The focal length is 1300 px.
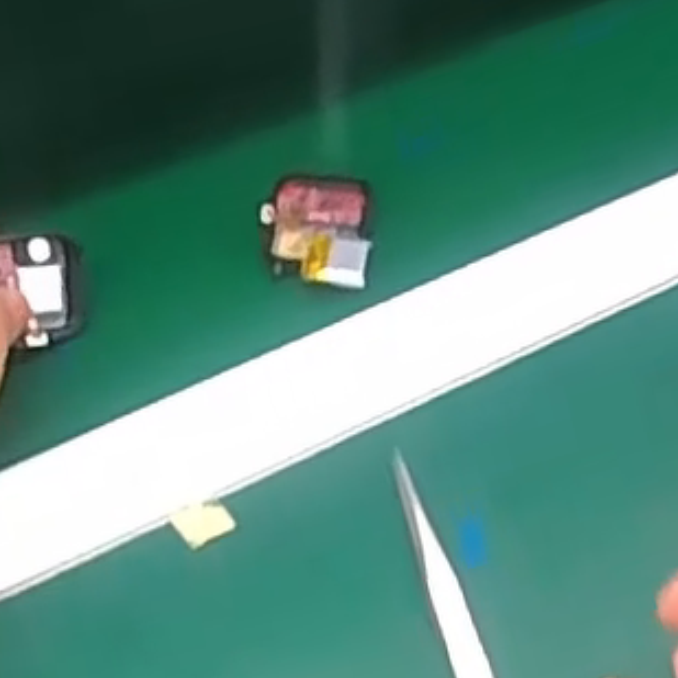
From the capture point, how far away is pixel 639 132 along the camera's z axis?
0.753 m

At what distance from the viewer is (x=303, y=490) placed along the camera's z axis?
405 mm

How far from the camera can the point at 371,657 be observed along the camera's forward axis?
372mm

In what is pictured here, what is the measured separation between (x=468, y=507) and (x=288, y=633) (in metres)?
0.070

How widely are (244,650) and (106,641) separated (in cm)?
4.1

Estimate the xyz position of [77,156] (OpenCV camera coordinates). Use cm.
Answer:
(-23.8, -16.5, 120.0)

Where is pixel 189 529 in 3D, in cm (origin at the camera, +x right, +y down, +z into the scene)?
(-4.6, 5.9, 39.8)

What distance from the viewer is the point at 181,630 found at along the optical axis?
1.248 ft

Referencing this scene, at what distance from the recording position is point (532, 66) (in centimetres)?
77.6

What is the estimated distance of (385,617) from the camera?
14.92 inches

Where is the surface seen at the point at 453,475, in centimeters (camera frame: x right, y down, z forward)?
(3.6, 4.3, 41.1)

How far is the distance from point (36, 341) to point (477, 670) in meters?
0.184

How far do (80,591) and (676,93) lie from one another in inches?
19.17

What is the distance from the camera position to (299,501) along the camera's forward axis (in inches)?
15.90

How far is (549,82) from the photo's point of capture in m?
0.775

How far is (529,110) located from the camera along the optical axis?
784 mm

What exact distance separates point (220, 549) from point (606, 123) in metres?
0.457
